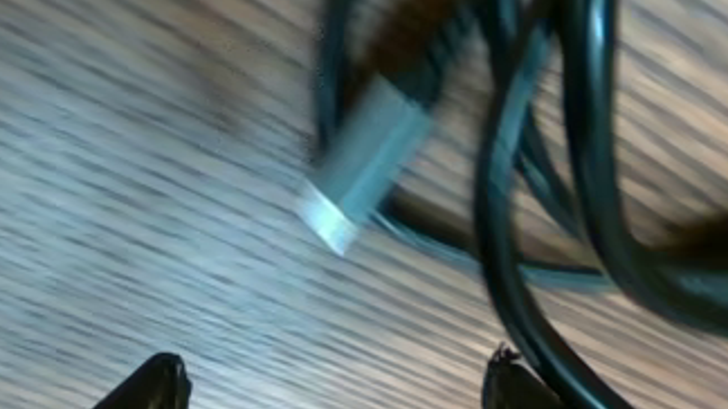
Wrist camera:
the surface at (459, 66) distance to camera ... 115 millimetres
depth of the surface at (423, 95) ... 113 millimetres
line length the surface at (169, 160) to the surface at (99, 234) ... 20 millimetres
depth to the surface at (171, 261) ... 132 millimetres
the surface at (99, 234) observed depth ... 128 millimetres
